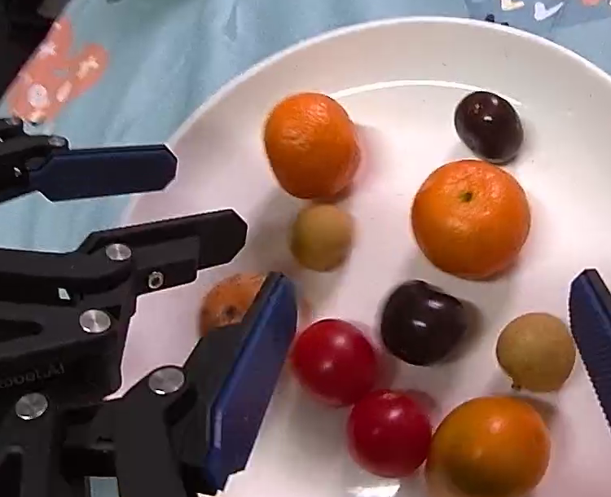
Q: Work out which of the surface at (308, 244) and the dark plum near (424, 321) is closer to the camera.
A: the dark plum near (424, 321)
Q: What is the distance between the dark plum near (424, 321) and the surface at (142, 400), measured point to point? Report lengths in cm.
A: 11.0 centimetres
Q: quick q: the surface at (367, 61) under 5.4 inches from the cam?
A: no
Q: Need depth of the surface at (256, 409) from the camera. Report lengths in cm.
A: 9.7 centimetres
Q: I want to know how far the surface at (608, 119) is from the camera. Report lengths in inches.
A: 6.6 inches
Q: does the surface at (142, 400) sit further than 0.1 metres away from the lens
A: no
